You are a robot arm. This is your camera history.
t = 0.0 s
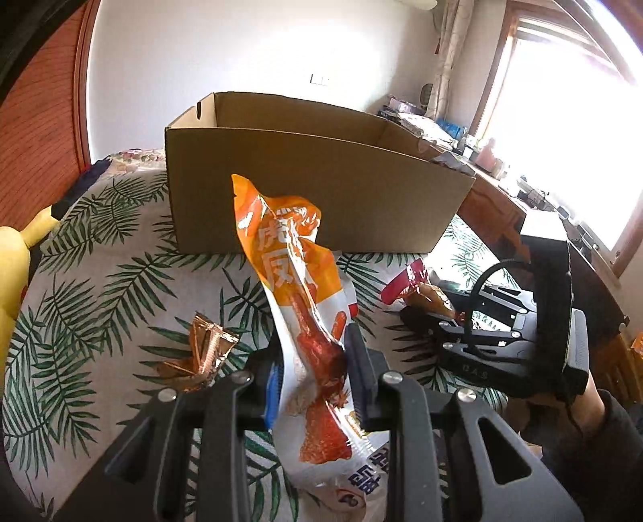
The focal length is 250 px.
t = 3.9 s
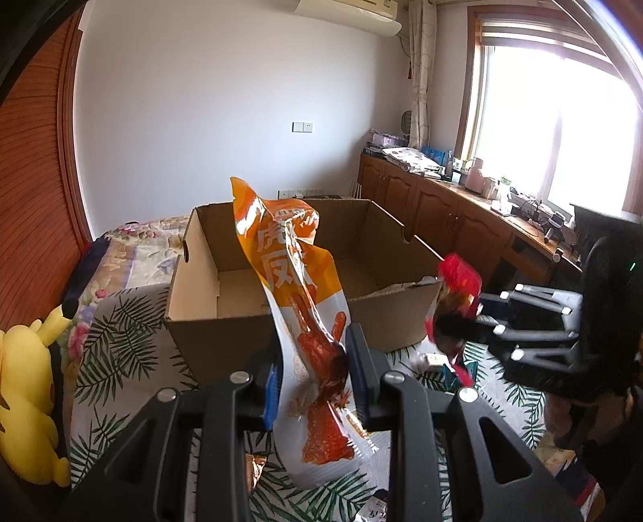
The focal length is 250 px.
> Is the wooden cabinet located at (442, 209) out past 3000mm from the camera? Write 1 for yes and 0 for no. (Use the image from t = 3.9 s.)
0
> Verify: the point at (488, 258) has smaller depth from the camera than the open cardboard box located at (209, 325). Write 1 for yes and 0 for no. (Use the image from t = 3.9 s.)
0
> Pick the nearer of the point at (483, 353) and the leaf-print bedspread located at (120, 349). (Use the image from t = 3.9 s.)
Closer: the leaf-print bedspread located at (120, 349)
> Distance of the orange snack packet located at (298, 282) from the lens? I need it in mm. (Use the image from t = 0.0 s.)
Around 116mm.
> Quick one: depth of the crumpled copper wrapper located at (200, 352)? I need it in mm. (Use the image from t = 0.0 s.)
134mm.
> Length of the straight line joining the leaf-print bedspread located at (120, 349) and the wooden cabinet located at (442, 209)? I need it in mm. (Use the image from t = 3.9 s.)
Approximately 1627mm.
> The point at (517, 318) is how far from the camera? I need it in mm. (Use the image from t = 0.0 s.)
The depth is 150mm.
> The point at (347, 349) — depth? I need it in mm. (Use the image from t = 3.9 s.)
It's roughly 108mm from the lens.
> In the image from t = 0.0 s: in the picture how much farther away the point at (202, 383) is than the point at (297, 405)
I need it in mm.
31mm, approximately.
